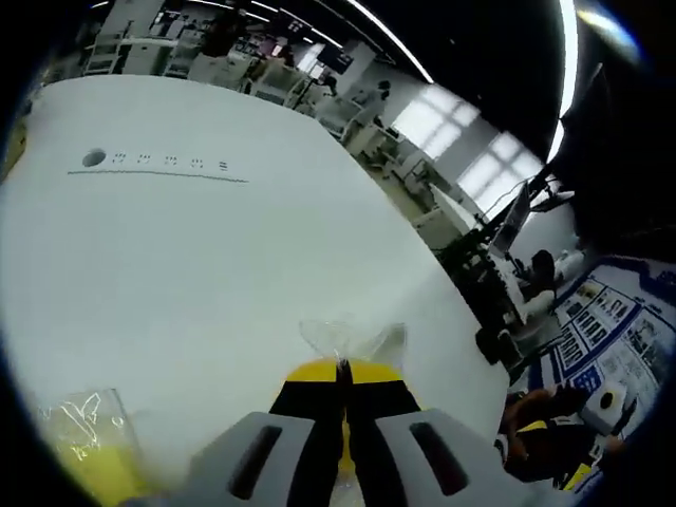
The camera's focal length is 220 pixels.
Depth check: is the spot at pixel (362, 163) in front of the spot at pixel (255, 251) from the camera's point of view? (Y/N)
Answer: N
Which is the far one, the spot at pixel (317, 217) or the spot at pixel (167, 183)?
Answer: the spot at pixel (317, 217)
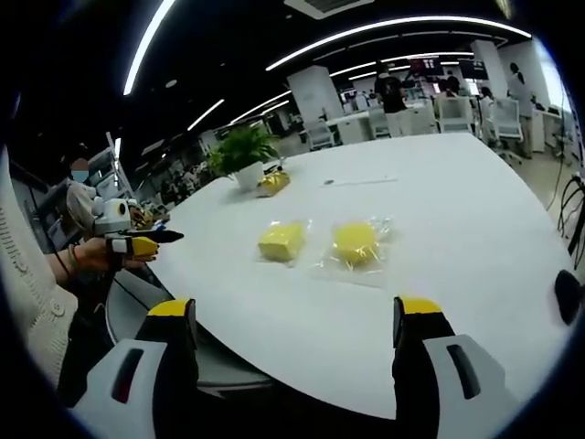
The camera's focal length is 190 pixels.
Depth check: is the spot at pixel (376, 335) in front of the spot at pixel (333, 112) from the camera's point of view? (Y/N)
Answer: Y
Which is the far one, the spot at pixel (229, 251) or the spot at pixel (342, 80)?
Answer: the spot at pixel (342, 80)
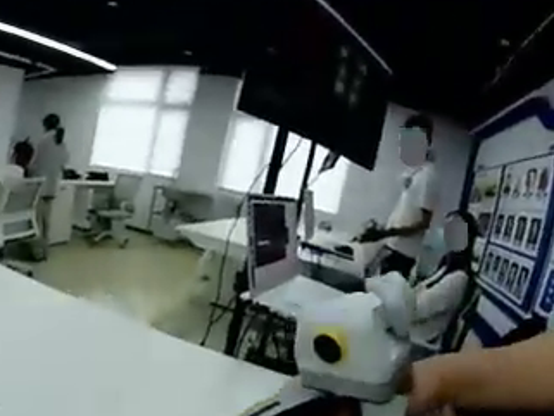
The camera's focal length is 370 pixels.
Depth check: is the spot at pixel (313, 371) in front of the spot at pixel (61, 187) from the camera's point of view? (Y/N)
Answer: Y
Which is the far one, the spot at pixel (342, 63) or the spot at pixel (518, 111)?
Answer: the spot at pixel (518, 111)
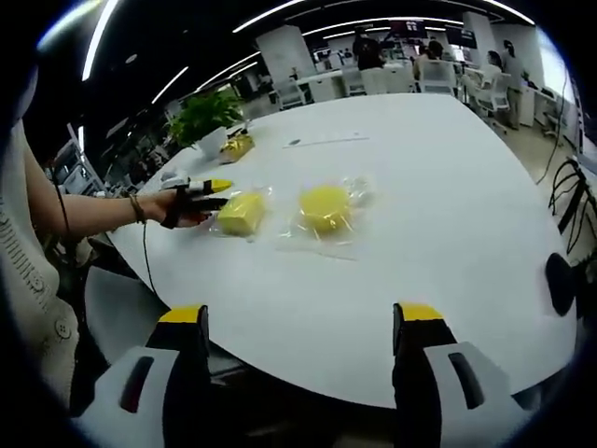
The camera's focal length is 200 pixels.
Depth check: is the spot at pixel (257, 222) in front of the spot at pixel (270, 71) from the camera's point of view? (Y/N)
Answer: Y
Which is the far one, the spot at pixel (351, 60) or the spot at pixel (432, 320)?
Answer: the spot at pixel (351, 60)
